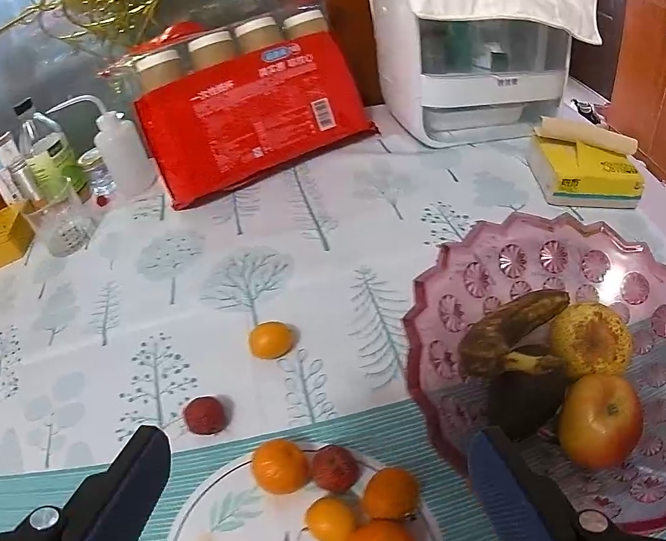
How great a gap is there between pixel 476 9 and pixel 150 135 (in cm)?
40.3

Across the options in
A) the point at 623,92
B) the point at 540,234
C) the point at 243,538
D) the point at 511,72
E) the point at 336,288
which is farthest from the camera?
the point at 623,92

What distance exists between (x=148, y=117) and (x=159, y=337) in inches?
10.31

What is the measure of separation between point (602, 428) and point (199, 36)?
56.0 cm

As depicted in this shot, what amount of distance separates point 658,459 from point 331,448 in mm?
245

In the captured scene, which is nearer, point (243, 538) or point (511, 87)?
point (243, 538)

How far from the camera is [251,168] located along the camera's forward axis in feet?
1.68

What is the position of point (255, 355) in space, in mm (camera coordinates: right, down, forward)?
(-64, 70, 344)

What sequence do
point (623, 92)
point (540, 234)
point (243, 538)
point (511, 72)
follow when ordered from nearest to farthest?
point (243, 538), point (540, 234), point (511, 72), point (623, 92)

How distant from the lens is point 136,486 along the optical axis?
0.08 m

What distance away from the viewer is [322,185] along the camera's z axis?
52.1 cm

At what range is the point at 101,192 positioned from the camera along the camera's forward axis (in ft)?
1.91

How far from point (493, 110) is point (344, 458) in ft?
1.59

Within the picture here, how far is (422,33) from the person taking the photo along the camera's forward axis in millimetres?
427

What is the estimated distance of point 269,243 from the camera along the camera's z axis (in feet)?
1.50

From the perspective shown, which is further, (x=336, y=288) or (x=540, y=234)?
(x=336, y=288)

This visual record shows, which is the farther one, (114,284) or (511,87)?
(511,87)

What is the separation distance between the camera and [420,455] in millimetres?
283

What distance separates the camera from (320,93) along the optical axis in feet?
1.70

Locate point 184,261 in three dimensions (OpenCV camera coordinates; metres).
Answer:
(-0.165, -0.012, 0.453)

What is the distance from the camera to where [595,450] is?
222 mm

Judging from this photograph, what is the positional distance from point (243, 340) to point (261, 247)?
12.1 cm

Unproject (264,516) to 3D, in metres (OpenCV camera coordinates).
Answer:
(-0.048, 0.173, 0.261)
